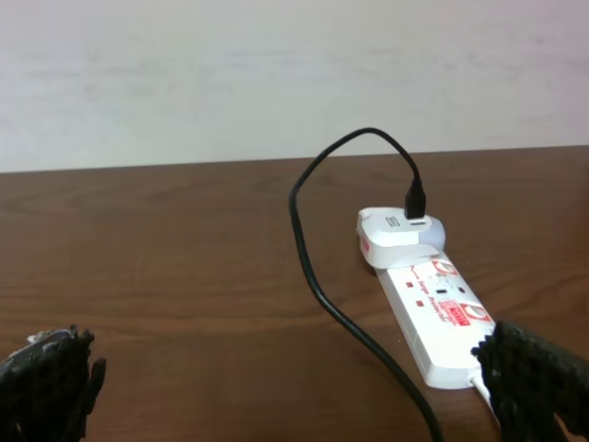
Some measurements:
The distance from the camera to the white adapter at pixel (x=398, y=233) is 337 mm.
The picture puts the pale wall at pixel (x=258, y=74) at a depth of 548 mm.
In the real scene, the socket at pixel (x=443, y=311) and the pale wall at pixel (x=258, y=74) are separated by 400 mm, point to point.
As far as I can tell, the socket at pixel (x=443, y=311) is 302 mm from the camera.
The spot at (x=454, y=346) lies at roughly 273 mm from the camera.
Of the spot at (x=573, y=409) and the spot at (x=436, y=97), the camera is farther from the spot at (x=436, y=97).
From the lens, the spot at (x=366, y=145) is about 619 mm away.
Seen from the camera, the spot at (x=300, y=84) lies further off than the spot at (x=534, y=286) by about 196 mm.
